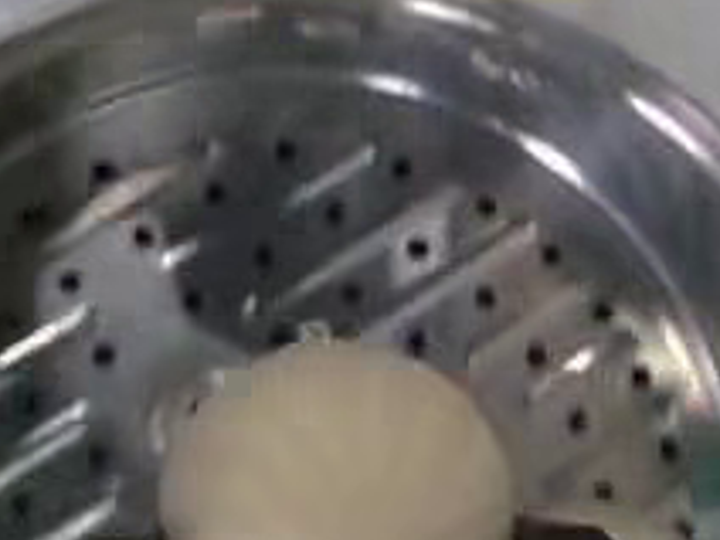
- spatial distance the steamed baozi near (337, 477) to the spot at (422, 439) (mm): 20
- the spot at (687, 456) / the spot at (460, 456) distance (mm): 116
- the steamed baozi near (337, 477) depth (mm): 232
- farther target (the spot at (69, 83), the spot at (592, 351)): spot at (592, 351)
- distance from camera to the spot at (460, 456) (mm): 238
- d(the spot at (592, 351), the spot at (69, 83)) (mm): 168
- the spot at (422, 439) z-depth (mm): 237
